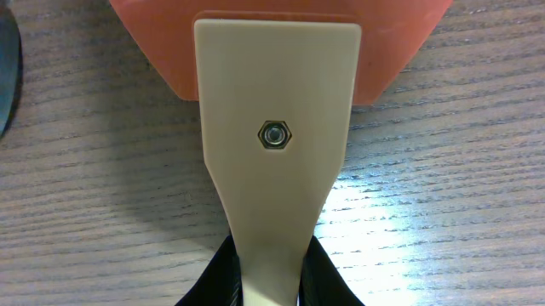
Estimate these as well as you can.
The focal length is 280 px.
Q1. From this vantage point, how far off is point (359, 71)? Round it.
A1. 6 centimeters

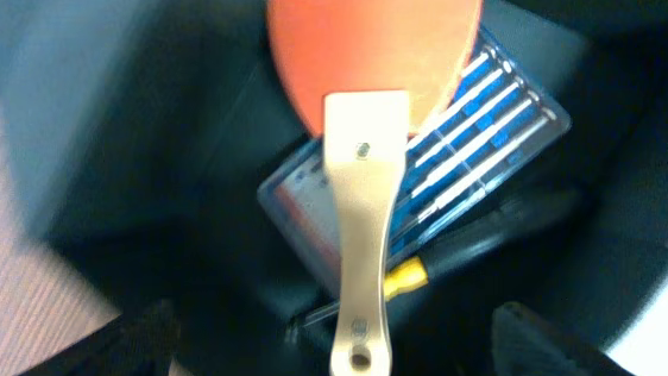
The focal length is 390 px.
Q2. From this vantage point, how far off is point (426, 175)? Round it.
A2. 18 centimeters

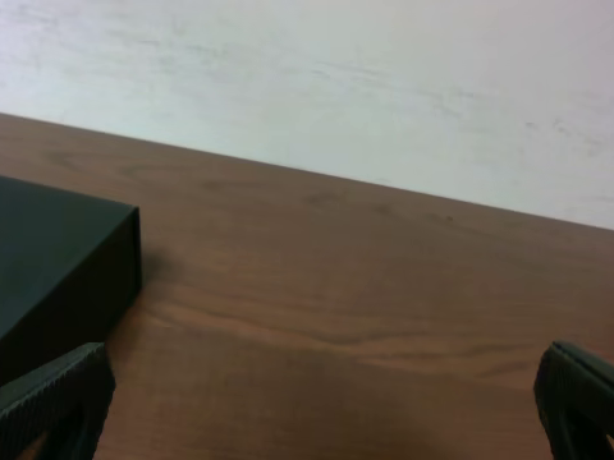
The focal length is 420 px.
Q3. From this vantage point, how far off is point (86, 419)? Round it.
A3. 7 centimeters

